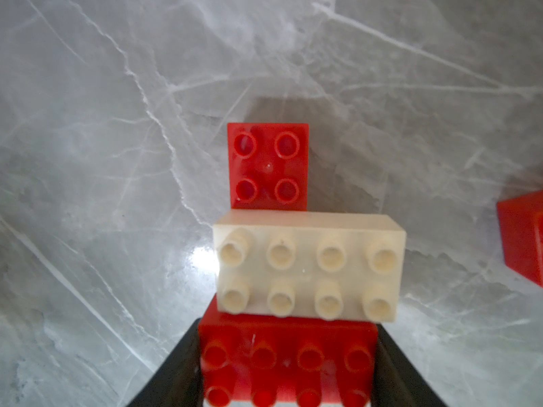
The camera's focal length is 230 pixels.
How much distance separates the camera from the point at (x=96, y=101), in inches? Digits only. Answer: 4.6
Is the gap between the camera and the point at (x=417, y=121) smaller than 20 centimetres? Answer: yes
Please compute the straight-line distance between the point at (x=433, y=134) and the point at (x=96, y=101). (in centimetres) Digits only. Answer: 15.8
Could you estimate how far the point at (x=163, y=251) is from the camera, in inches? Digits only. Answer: 5.1
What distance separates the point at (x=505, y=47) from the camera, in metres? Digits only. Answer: 0.085
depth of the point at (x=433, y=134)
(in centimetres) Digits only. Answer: 9.6
